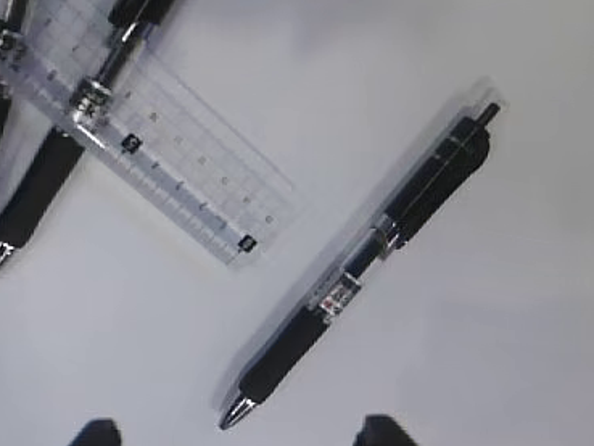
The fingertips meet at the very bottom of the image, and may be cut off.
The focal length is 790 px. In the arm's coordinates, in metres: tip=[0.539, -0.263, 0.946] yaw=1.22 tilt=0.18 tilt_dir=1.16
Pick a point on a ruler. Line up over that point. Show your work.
Ruler: at (195, 190)
Spot straight below the gripper: (142, 164)
Gap right in the picture ~ 0.016 m
Gap up in the picture ~ -0.010 m
Picture right, in the arm's axes = (cos(yaw), sin(yaw)) = (cos(1.22), sin(1.22)) = (0.344, 0.939)
Picture up, in the arm's axes = (-sin(yaw), cos(yaw)) = (-0.939, 0.344)
Move = gap right * picture right + gap up * picture up = 0.016 * (0.344, 0.939) + (-0.010) * (-0.939, 0.344) = (0.015, 0.012) m
New position = tip + move = (0.539, -0.263) + (0.015, 0.012) = (0.554, -0.251) m
Length of the move = sqrt(0.015**2 + 0.012**2) = 0.019 m
Lined up before the move (within 0.02 m)? 0.019 < 0.02, so yes
